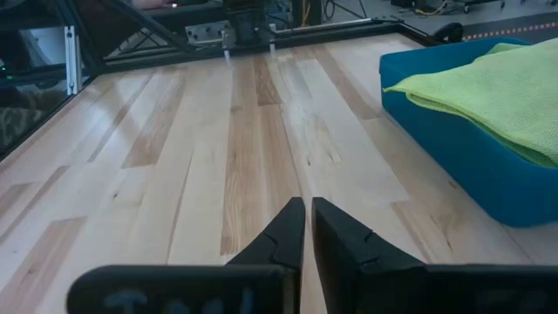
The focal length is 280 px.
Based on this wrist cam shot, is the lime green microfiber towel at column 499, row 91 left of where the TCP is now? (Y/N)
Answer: N.
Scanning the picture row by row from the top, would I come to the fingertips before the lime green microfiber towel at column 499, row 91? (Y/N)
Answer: N.
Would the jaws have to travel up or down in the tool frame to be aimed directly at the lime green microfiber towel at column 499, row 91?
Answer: up
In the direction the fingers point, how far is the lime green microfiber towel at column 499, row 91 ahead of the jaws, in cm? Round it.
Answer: 14
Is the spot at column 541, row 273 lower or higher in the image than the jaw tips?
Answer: Lower.
